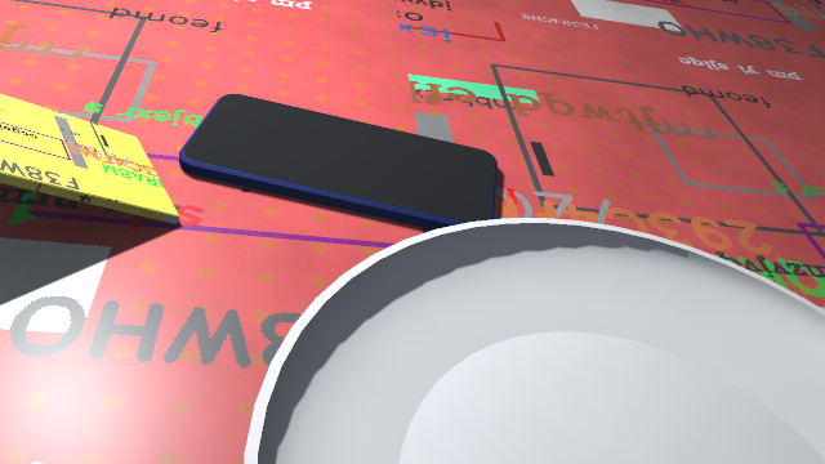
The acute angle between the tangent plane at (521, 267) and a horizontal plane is 23°.
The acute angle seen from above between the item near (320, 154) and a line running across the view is 7°.
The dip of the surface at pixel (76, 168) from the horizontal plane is 28°.
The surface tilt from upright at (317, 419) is 68°.
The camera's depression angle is 37°.
